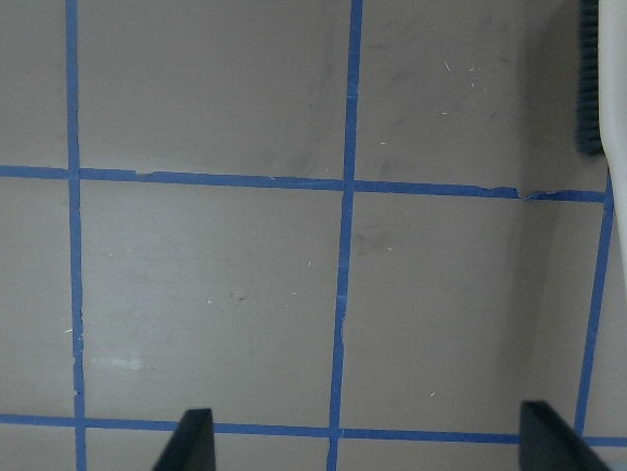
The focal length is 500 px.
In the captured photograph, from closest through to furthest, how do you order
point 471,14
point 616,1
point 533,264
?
point 616,1 → point 471,14 → point 533,264

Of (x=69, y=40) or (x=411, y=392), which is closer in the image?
(x=69, y=40)

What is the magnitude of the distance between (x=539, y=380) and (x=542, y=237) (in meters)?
0.139

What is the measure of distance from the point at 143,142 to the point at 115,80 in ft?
0.186

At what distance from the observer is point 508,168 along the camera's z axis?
0.444m

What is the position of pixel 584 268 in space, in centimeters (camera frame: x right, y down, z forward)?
(24.9, 3.1, 45.8)

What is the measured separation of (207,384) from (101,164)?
0.225m

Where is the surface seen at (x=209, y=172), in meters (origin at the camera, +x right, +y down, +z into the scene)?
(-0.092, -0.056, 0.449)

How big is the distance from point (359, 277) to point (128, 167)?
0.750 feet

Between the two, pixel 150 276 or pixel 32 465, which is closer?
pixel 150 276

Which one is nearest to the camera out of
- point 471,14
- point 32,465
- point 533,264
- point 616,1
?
point 616,1

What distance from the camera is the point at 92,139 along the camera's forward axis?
445mm

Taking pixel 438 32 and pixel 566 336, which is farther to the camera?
pixel 566 336

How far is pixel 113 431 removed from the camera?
491mm

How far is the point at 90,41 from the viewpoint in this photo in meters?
0.432

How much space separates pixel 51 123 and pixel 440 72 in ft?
1.120

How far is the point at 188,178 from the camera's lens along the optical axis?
44.9cm

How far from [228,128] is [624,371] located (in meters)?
0.435

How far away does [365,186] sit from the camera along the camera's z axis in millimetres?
449

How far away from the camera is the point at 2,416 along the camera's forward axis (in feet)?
1.608

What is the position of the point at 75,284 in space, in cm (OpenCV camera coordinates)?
(-21.9, 4.5, 46.7)

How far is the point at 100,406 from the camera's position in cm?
48.7

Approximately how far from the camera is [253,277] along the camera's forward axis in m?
0.464
